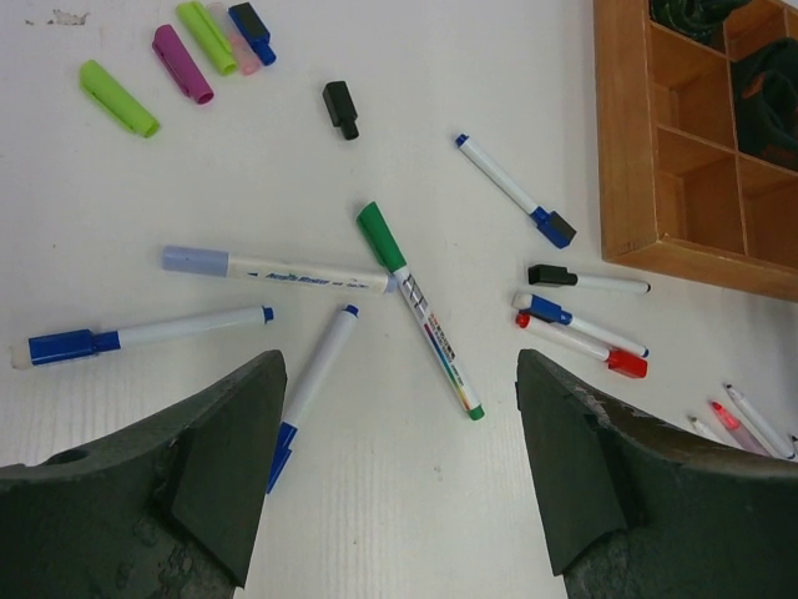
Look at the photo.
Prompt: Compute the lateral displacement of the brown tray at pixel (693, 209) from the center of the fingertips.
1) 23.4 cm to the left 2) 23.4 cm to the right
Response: 2) 23.4 cm to the right

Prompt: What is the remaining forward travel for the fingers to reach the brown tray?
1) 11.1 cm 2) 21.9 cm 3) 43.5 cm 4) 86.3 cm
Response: 2) 21.9 cm

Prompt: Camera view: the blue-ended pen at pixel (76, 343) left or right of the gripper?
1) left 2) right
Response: 1) left

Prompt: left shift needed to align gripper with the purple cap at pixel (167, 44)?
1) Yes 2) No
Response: 1) Yes

